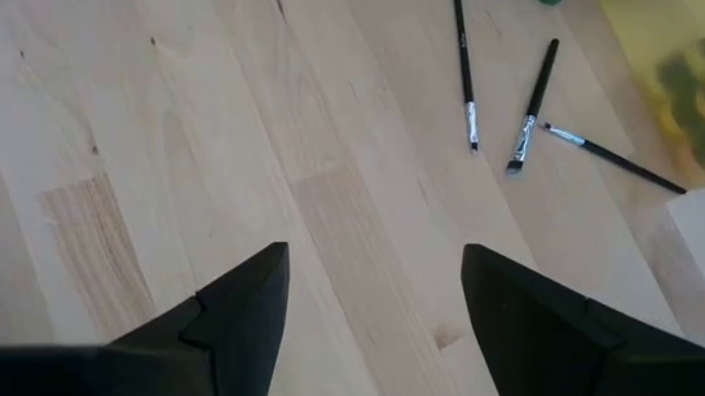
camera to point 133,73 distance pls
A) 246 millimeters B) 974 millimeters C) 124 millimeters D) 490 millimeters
A)

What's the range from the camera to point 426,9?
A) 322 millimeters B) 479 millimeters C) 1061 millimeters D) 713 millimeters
A)

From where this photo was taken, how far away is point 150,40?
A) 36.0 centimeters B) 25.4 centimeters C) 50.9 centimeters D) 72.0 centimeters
B)

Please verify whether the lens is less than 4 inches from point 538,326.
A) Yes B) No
A)

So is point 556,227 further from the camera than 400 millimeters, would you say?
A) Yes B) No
B)

